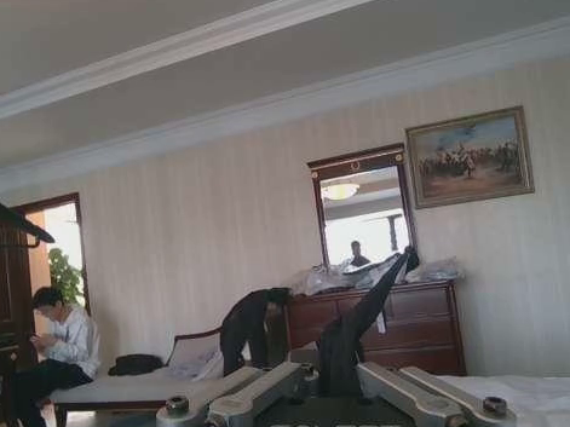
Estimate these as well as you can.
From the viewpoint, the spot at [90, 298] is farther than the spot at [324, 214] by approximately 83 cm.
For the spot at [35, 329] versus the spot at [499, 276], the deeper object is the spot at [35, 329].
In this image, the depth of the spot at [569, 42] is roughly 327 cm.
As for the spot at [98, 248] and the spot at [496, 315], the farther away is the spot at [98, 248].
